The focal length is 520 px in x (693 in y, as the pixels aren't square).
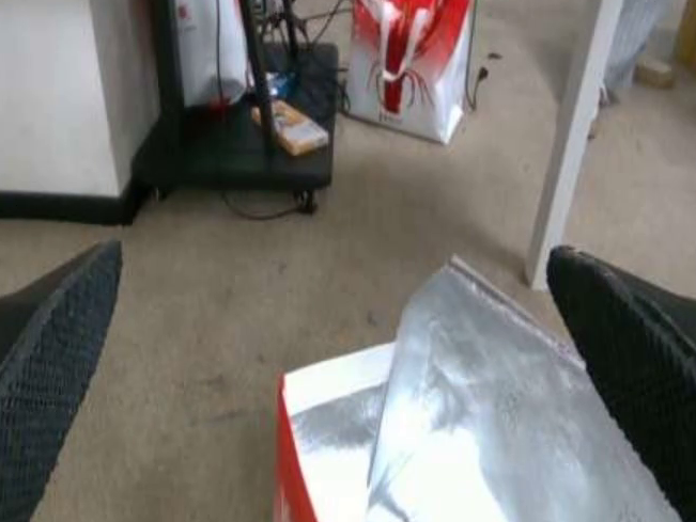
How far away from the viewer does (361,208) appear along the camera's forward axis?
44.86 inches

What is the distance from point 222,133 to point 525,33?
4.655ft

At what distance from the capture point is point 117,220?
1033 mm

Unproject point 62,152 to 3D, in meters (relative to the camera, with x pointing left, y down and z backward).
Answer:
(0.571, -0.163, -0.972)

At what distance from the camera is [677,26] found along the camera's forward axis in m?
2.22

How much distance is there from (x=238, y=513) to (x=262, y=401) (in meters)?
0.15

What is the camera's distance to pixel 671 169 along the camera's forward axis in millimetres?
1336

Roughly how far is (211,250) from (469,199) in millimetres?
580

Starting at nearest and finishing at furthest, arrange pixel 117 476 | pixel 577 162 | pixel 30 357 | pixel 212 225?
pixel 30 357 < pixel 117 476 < pixel 577 162 < pixel 212 225

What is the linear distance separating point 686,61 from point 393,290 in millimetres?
1516

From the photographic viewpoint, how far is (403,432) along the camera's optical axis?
1.574ft

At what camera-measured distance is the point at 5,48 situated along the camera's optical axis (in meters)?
0.88

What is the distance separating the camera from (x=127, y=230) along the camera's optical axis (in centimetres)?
102.7

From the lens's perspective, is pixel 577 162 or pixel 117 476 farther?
pixel 577 162

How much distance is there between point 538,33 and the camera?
6.876ft

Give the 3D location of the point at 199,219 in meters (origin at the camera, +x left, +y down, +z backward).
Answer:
(0.316, -0.066, -1.072)

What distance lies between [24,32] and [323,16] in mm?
1445

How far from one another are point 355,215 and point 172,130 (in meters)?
0.42

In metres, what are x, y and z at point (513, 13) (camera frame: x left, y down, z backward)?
(-0.715, -0.811, -2.309)

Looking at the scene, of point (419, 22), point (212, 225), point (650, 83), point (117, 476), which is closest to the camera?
point (117, 476)

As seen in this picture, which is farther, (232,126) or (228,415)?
(232,126)

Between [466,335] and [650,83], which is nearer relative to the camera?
[466,335]

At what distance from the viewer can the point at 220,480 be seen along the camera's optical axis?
669 millimetres
